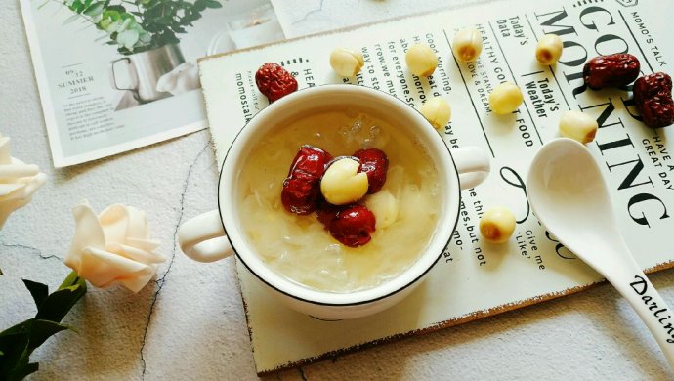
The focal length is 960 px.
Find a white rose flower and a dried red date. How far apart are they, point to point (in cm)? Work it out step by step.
White rose flower: pixel (113, 247), depth ≈ 47.0 cm
Dried red date: pixel (305, 180), depth ≈ 44.8 cm
Gap across the image ≈ 10.0 cm
Depth gap = 47.0 - 44.8 = 2.2 cm
Straight-line distance = √(gap across the image² + depth gap²) = √(10.0² + 2.2²) = 10.2 cm
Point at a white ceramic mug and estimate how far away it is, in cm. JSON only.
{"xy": [298, 296], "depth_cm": 42.2}
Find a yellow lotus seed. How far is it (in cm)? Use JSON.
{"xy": [578, 126], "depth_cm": 51.3}
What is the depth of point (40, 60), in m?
0.559
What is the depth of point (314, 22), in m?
0.573
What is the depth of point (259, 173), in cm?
45.7
